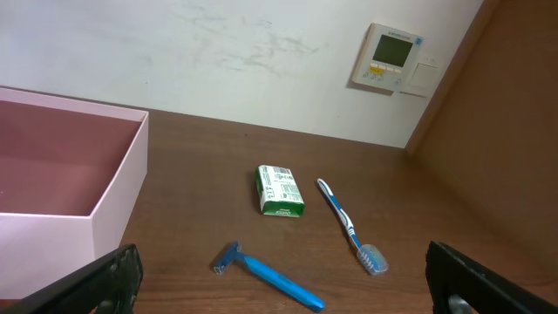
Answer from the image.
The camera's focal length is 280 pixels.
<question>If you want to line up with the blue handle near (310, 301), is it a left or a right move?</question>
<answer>Right.</answer>
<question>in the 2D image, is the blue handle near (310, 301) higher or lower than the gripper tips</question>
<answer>Lower.</answer>
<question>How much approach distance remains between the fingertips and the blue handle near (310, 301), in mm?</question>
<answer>120 millimetres.</answer>
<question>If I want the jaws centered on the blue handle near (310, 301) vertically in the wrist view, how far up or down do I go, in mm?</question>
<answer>172 millimetres down.</answer>
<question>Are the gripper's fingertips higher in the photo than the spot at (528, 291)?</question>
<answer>Yes.</answer>
